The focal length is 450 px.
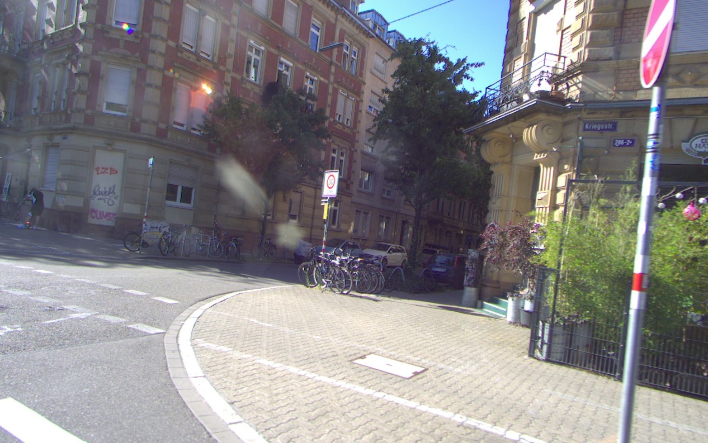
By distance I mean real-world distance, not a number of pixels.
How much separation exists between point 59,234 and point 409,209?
28.2 m

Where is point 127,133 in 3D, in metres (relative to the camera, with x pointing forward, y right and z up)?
(19.28, -9.86, 3.65)

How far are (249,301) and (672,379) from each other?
22.9ft

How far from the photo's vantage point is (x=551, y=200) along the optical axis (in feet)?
31.4

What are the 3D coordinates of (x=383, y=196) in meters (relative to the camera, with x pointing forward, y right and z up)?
(37.22, 2.45, 2.01)

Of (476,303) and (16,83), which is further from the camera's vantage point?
(16,83)

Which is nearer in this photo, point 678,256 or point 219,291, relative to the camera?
point 678,256

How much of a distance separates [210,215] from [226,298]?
14493 millimetres

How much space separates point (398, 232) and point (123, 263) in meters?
28.3

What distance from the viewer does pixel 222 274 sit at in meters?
13.6

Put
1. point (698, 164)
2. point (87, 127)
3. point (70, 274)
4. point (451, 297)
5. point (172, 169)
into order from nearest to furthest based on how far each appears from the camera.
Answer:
1. point (698, 164)
2. point (70, 274)
3. point (451, 297)
4. point (87, 127)
5. point (172, 169)

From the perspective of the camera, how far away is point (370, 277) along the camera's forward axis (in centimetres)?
1236

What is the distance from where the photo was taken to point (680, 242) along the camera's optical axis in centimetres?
558

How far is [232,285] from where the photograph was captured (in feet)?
36.5

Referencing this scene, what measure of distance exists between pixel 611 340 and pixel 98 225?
64.3ft

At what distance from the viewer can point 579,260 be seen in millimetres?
6147

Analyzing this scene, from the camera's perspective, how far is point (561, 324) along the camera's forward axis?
21.1 ft

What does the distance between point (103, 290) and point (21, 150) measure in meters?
19.3

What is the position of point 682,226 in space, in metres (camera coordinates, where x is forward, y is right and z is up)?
(6.28, 4.54, -0.08)

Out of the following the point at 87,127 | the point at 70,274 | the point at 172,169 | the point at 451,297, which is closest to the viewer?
the point at 70,274

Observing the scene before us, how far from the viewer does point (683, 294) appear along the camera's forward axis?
5.95 metres

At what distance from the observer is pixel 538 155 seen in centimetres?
992
